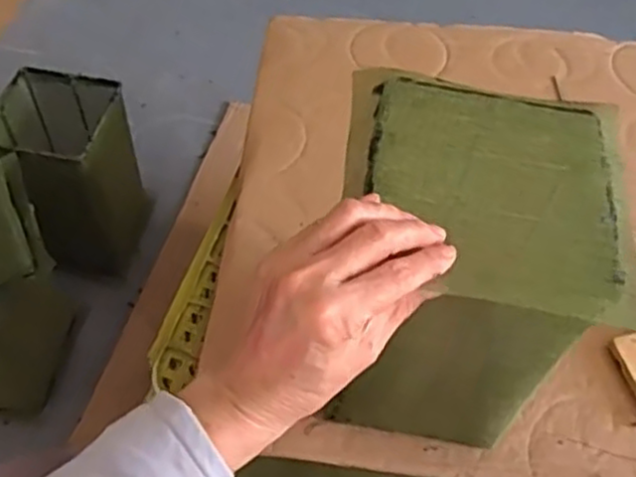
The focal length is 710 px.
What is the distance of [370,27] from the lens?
34.34 inches

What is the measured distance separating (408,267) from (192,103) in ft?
3.34

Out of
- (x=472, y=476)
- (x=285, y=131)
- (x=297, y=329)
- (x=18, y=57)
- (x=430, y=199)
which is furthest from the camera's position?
(x=18, y=57)

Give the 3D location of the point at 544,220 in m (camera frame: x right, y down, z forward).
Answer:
(0.124, -0.010, 0.390)

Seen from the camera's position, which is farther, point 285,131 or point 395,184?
point 285,131

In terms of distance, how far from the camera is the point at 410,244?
360 mm

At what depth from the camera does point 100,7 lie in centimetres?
131.8

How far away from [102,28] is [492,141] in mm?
1066

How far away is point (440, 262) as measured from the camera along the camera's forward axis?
36.4 centimetres

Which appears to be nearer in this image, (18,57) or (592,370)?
(592,370)

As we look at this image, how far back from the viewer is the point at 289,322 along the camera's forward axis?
343 mm

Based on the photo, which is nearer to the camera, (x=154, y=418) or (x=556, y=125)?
(x=154, y=418)

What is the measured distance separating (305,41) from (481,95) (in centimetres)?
44.2

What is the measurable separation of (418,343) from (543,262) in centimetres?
10.2

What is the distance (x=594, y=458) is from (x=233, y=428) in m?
0.34

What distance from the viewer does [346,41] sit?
856 millimetres

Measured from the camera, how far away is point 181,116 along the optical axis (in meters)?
1.26

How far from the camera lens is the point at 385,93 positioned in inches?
17.44

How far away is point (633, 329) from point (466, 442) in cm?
19.0

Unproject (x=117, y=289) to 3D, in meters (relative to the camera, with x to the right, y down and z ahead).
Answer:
(-0.282, 0.071, 1.019)

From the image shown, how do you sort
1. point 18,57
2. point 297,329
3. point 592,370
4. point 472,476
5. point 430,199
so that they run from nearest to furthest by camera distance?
point 297,329
point 430,199
point 472,476
point 592,370
point 18,57

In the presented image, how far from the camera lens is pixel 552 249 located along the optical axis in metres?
0.38

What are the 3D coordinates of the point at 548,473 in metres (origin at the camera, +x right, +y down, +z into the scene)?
(0.179, 0.182, 0.567)
